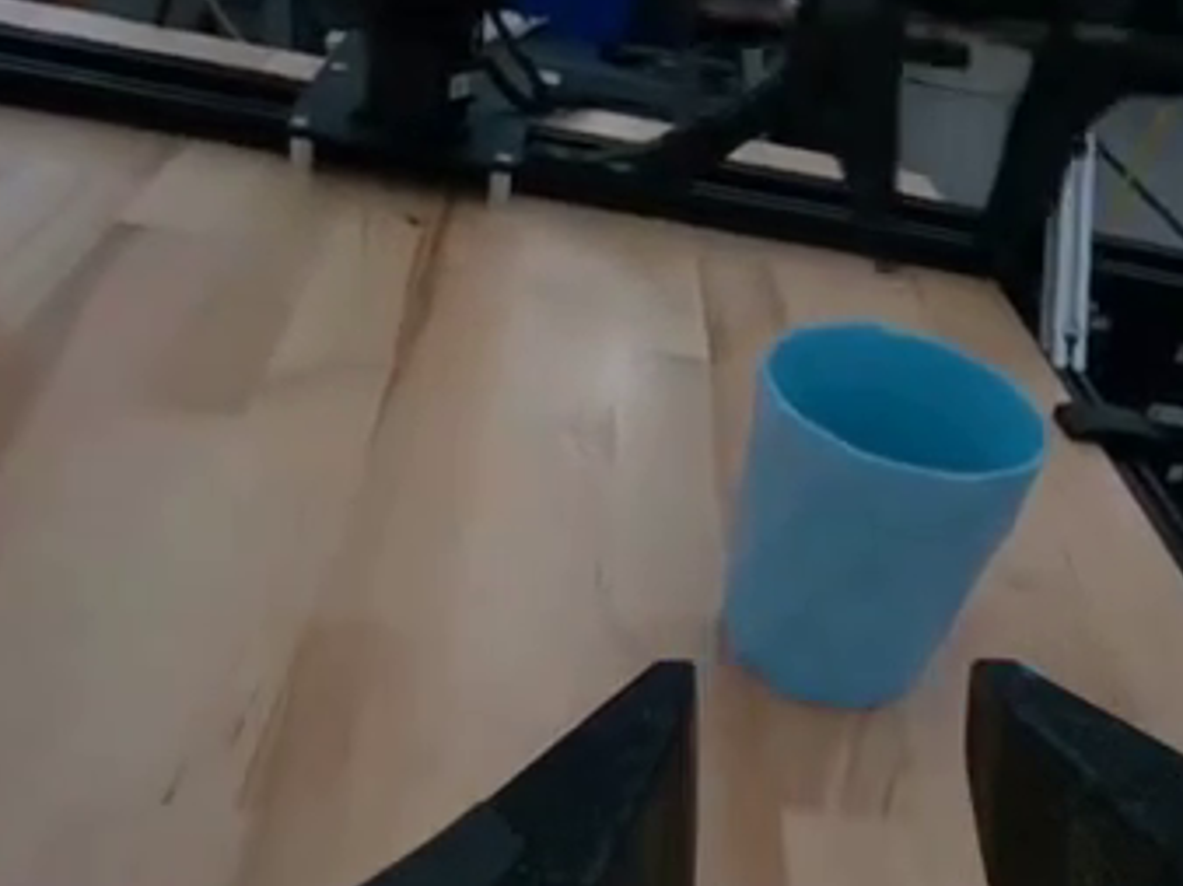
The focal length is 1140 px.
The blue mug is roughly 7.7 centimetres across.
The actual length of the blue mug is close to 12.3 centimetres.
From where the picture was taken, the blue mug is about 31.2 centimetres away.
